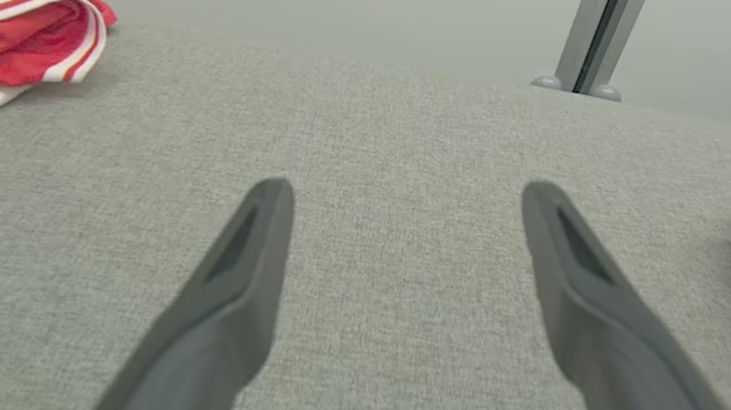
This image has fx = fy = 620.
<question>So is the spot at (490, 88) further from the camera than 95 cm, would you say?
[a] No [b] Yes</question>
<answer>[a] No</answer>
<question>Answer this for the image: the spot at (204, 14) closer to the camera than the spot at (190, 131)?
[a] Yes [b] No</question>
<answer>[b] No</answer>
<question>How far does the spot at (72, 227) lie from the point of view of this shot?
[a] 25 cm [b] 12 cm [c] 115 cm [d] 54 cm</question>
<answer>[a] 25 cm</answer>
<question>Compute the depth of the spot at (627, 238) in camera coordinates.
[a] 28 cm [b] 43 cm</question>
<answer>[a] 28 cm</answer>
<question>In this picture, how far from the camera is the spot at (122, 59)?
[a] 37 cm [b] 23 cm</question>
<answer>[a] 37 cm</answer>
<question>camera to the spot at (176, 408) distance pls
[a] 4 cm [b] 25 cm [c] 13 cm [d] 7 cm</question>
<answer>[d] 7 cm</answer>
